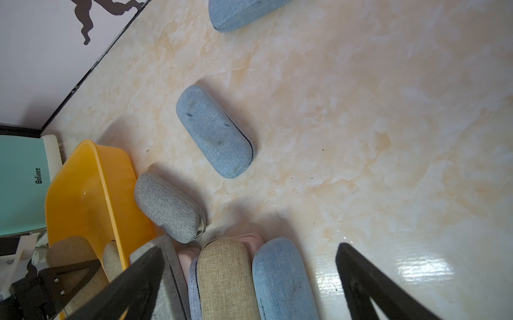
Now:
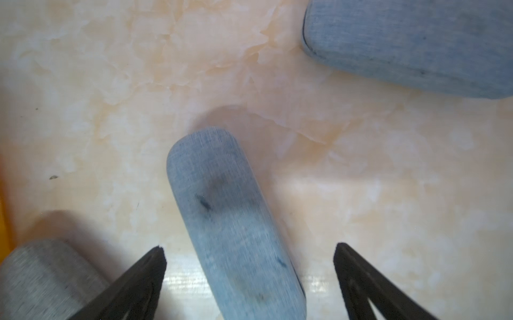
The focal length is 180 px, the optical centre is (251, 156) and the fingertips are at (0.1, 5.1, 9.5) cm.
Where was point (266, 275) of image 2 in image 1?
[220, 132]
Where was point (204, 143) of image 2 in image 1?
[186, 93]
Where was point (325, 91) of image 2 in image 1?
[238, 42]
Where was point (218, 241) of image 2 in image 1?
[197, 127]
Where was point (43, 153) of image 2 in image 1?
[142, 142]
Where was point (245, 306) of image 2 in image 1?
[214, 149]
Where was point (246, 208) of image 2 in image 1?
[205, 109]
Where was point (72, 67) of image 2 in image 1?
[144, 102]
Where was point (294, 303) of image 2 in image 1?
[237, 141]
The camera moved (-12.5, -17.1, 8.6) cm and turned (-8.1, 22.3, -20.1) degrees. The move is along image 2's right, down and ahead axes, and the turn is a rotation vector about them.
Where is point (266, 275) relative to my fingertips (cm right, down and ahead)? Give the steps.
Same point in image 1: (220, 132)
Lens distortion: small
Corrected for the turn = (220, 132) rotated by (8.1, -22.3, 20.1) degrees = (155, 75)
Disparity in y = 75 - 275 = -200 px
Pixels from centre = 75 - 156 = -81 px
Depth = (focal length * move down - pixels from centre * move ahead) / disparity = (180 * (-17.1) - (-81) * 8.6) / (-200) = (-3078 - (-696.6)) / (-200) = -2381.4 / (-200) = 11.9 cm
Right of the camera ~ 1.0 cm
Down from the camera ~ 7.3 cm
From the fingertips = (right, down, depth) - fingertips = (1.0, 7.3, 11.9) - (0.1, 5.1, 9.5) = (0.9, 2.2, 2.4) cm
Would the fingertips close on that exact spot? no
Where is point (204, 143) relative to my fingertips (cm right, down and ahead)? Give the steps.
Same point in image 1: (186, 93)
Lens distortion: small
Corrected for the turn = (186, 93) rotated by (8.1, -22.3, 20.1) degrees = (123, 3)
Disparity in y = 3 - 143 = -140 px
Pixels from centre = 3 - 156 = -153 px
Depth = (focal length * move down - pixels from centre * move ahead) / disparity = (180 * (-17.1) - (-153) * 8.6) / (-140) = (-3078 - (-1315.8)) / (-140) = -1762.2 / (-140) = 12.6 cm
Right of the camera = (x - centre x) * depth / focal length = (204 - 251) * 12.6 / 180 = -3.3 cm
Down from the camera = (y - centre y) * depth / focal length = (143 - 156) * 12.6 / 180 = -0.9 cm
From the fingertips = (right, down, depth) - fingertips = (-3.3, -0.9, 12.6) - (0.1, 5.1, 9.5) = (-3.4, -6.0, 3.1) cm
Would the fingertips close on that exact spot? no
